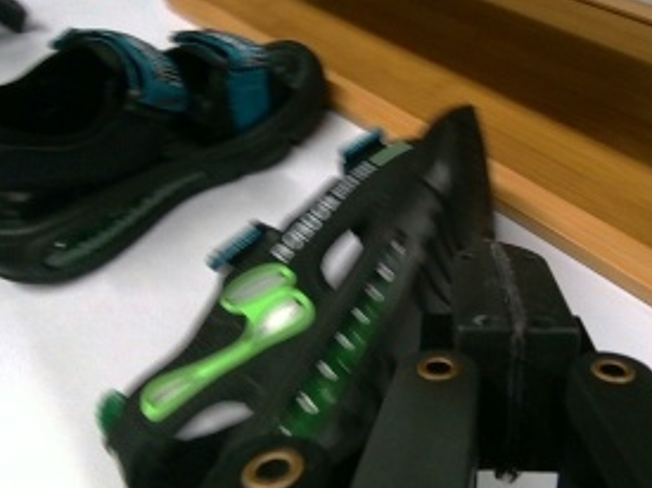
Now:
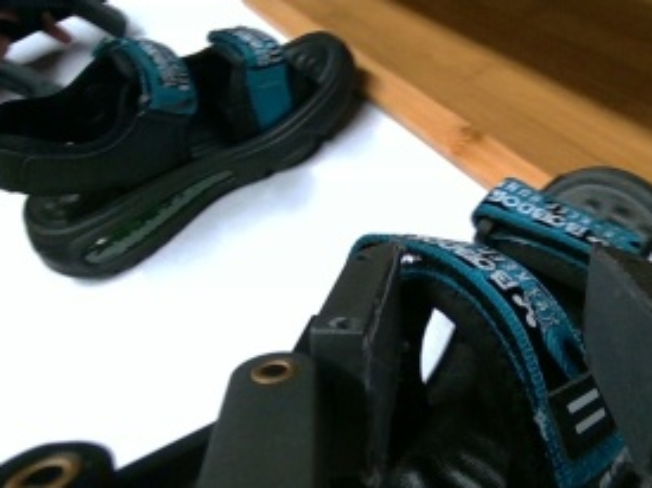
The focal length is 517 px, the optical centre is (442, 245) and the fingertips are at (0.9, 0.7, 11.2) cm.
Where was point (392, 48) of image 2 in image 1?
[349, 62]
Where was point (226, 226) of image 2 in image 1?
[200, 227]
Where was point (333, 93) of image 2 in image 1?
[305, 100]
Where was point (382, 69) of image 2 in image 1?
[345, 81]
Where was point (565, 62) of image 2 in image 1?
[516, 83]
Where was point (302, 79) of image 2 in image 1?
[278, 84]
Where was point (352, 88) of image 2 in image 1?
[320, 97]
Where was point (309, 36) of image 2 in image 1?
[278, 44]
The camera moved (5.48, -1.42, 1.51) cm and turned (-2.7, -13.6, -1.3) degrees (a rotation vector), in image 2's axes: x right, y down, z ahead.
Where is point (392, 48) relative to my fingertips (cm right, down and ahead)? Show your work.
Match in image 1: (349, 62)
Lens distortion: small
Without the rotation = (349, 62) rotated by (2.7, 13.6, 1.3) degrees = (477, 36)
Disparity in x = 477 - 392 = 85 px
Pixels from centre = 477 - 442 = 35 px
Depth = (focal length × move right - pixels from centre × move ahead) / disparity = (517 × 5.48 - 35 × 1.51) / 85 = (2833.16 - 52.85) / 85 = 2780.31 / 85 = 32.7 cm
Right of the camera = (x - centre x) × depth / focal length = (392 - 442) × 32.7 / 517 = -3.2 cm
Down from the camera = (y - centre y) × depth / focal length = (48 - 245) × 32.7 / 517 = -12.5 cm
Offset = (right, down, depth) - fingertips = (-3.2, -12.5, 32.7) - (0.9, 0.7, 11.2) = (-4.1, -13.2, 21.5) cm
Between the fingers? no
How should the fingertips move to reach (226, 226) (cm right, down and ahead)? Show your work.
Match in image 1: (200, 227)
Lens distortion: small
Without the rotation = (200, 227) rotated by (2.7, 13.6, 1.3) degrees = (337, 201)
Disparity in x = 337 - 226 = 111 px
Pixels from centre = 337 - 442 = -105 px
Depth = (focal length × move right - pixels from centre × move ahead) / disparity = (517 × 5.48 - (-105) × 1.51) / 111 = (2833.16 - (-158.55)) / 111 = 2991.71 / 111 = 27.0 cm
Right of the camera = (x - centre x) × depth / focal length = (226 - 442) × 27.0 / 517 = -11.3 cm
Down from the camera = (y - centre y) × depth / focal length = (226 - 245) × 27.0 / 517 = -1.0 cm
Offset = (right, down, depth) - fingertips = (-11.3, -1.0, 27.0) - (0.9, 0.7, 11.2) = (-12.2, -1.7, 15.8) cm
Between the fingers? no
